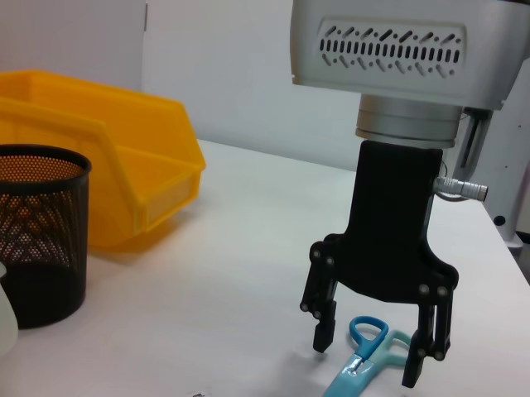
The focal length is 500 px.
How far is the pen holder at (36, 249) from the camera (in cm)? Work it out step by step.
Physical size ≈ 12.8 cm
Edge pixels: (45, 145), (45, 325)
Size in the image = 325 − 145 = 180 px
Distance = focal length × physical size / size in the image = 500 × 12.8 / 180 = 35.6 cm
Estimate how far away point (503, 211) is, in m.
2.06
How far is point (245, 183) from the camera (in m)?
0.70
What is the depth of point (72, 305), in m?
0.36
